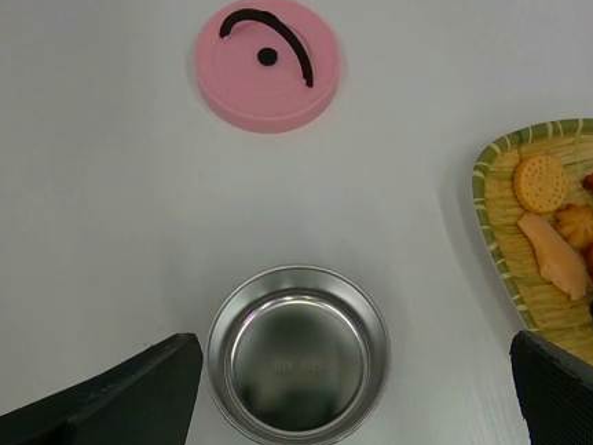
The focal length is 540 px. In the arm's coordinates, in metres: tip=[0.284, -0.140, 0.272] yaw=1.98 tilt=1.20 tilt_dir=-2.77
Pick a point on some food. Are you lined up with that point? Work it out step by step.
Food: at (559, 262)
Going straight down, the gripper lands at: (320, 412)
Error right in the picture: about 0.182 m
Error up in the picture: about 0.114 m
Picture right, in the arm's axes = (cos(yaw), sin(yaw)) = (cos(1.98), sin(1.98)) = (-0.398, 0.917)
Picture up, in the arm's axes = (-sin(yaw), cos(yaw)) = (-0.917, -0.398)
Move = error right * picture right + error up * picture up = 0.182 * (-0.398, 0.917) + 0.114 * (-0.917, -0.398) = (-0.177, 0.122) m
Target = tip + move = (0.284, -0.140) + (-0.177, 0.122) = (0.107, -0.018) m
Distance to move = sqrt((-0.177)^2 + 0.122^2) = 0.215 m
Lined up (within 0.02 m)? 0.215 >= 0.02, so no
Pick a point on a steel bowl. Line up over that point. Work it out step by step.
Steel bowl: at (300, 343)
Going straight down, the gripper lands at: (320, 412)
Error right in the picture: about -0.016 m
Error up in the picture: about 0.048 m
Picture right, in the arm's axes = (cos(yaw), sin(yaw)) = (cos(1.98), sin(1.98)) = (-0.398, 0.917)
Picture up, in the arm's axes = (-sin(yaw), cos(yaw)) = (-0.917, -0.398)
Move = error right * picture right + error up * picture up = -0.016 * (-0.398, 0.917) + 0.048 * (-0.917, -0.398) = (-0.038, -0.034) m
Target = tip + move = (0.284, -0.140) + (-0.038, -0.034) = (0.246, -0.174) m
Distance to move = sqrt((-0.038)^2 + (-0.034)^2) = 0.051 m
Already lined up (within 0.02 m)? 0.051 >= 0.02, so no
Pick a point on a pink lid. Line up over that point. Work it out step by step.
Pink lid: at (266, 54)
Going straight down, the gripper lands at: (320, 412)
Error right in the picture: about -0.052 m
Error up in the picture: about 0.287 m
Picture right, in the arm's axes = (cos(yaw), sin(yaw)) = (cos(1.98), sin(1.98)) = (-0.398, 0.917)
Picture up, in the arm's axes = (-sin(yaw), cos(yaw)) = (-0.917, -0.398)
Move = error right * picture right + error up * picture up = -0.052 * (-0.398, 0.917) + 0.287 * (-0.917, -0.398) = (-0.242, -0.162) m
Target = tip + move = (0.284, -0.140) + (-0.242, -0.162) = (0.042, -0.302) m
Distance to move = sqrt((-0.242)^2 + (-0.162)^2) = 0.291 m
Already lined up (within 0.02 m)? 0.291 >= 0.02, so no
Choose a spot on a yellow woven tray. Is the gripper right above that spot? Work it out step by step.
Yellow woven tray: at (590, 145)
Going straight down, the gripper lands at: (320, 412)
Error right in the picture: about 0.221 m
Error up in the picture: about 0.217 m
Picture right, in the arm's axes = (cos(yaw), sin(yaw)) = (cos(1.98), sin(1.98)) = (-0.398, 0.917)
Picture up, in the arm's axes = (-sin(yaw), cos(yaw)) = (-0.917, -0.398)
Move = error right * picture right + error up * picture up = 0.221 * (-0.398, 0.917) + 0.217 * (-0.917, -0.398) = (-0.287, 0.116) m
Target = tip + move = (0.284, -0.140) + (-0.287, 0.116) = (-0.003, -0.024) m
Distance to move = sqrt((-0.287)^2 + 0.116^2) = 0.310 m
Lined up (within 0.02 m)? 0.310 >= 0.02, so no
